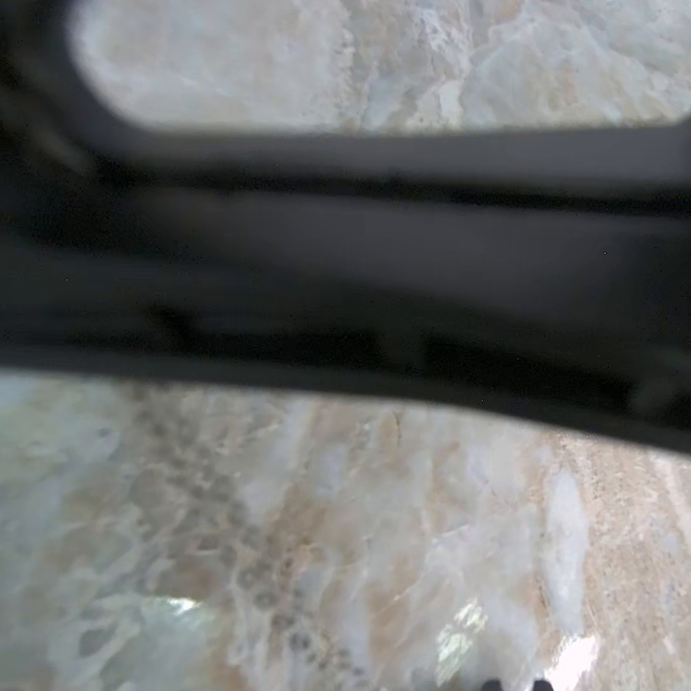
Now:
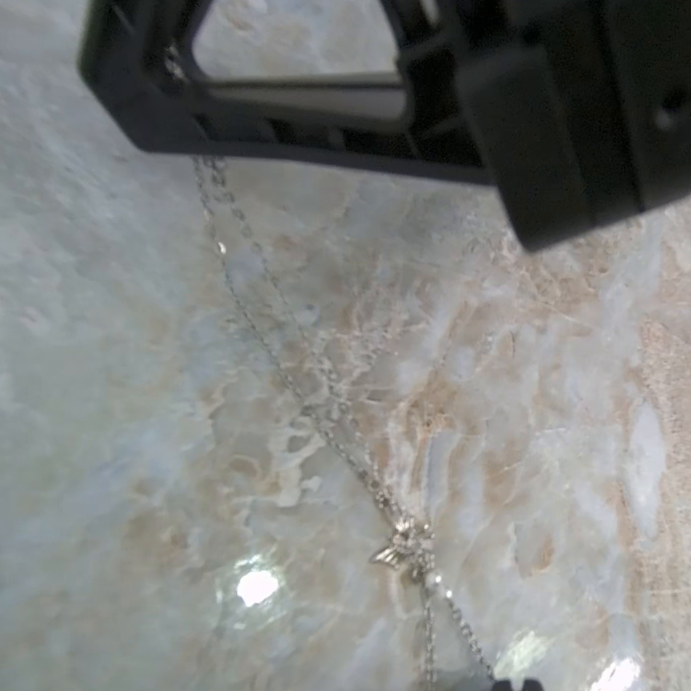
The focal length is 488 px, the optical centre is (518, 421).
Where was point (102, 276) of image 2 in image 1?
out of view
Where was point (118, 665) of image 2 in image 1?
out of view
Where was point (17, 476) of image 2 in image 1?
out of view
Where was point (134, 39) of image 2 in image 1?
moved
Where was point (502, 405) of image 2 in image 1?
[387, 514]
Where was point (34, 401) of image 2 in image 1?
out of view
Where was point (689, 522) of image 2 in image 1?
[618, 605]
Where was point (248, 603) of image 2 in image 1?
out of view
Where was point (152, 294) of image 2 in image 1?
out of view
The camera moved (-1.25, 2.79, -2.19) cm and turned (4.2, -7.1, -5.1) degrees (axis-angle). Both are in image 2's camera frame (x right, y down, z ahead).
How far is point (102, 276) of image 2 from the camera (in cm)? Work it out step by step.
Match in image 1: out of view, so can't triangulate
Depth by eye ≈ 10.1 cm
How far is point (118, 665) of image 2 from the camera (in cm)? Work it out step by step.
Match in image 1: out of view, so can't triangulate
Depth by eye ≈ 8.0 cm
